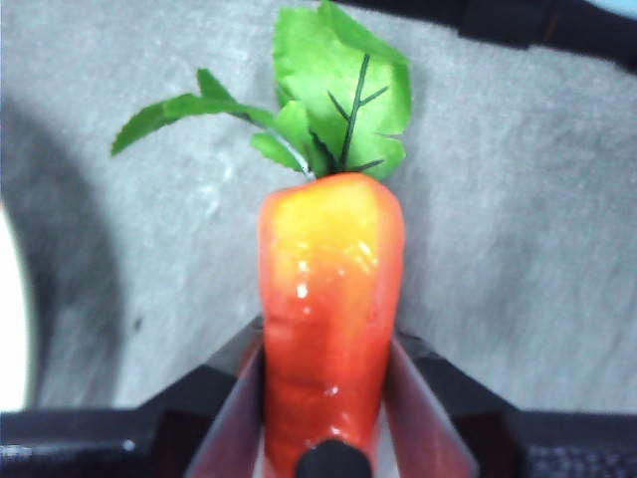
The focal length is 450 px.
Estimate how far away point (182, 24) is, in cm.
16.3
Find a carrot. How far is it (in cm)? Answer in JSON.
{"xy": [330, 231], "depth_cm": 9.6}
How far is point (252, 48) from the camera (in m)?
0.159
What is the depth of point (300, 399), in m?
0.096
